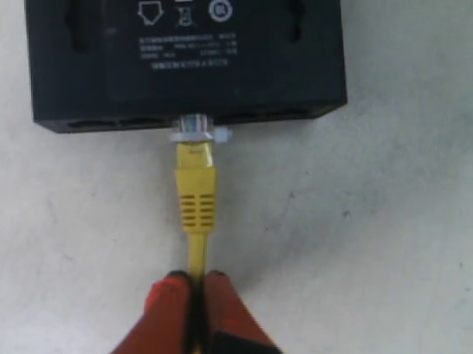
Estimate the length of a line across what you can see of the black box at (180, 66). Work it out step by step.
True size ≈ 7.6 cm
Opposite edges: (30, 66), (344, 66)
Size in pixels = 344 − 30 = 314 px
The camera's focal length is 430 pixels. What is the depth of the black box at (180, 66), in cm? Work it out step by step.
Depth = focal length × true size / size in pixels = 430 × 7.6 / 314 = 10.4 cm
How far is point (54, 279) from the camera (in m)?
0.132
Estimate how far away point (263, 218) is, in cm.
13.5
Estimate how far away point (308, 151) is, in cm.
13.6
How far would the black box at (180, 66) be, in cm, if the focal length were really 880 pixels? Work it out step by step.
Depth = focal length × true size / size in pixels = 880 × 7.6 / 314 = 21.3 cm
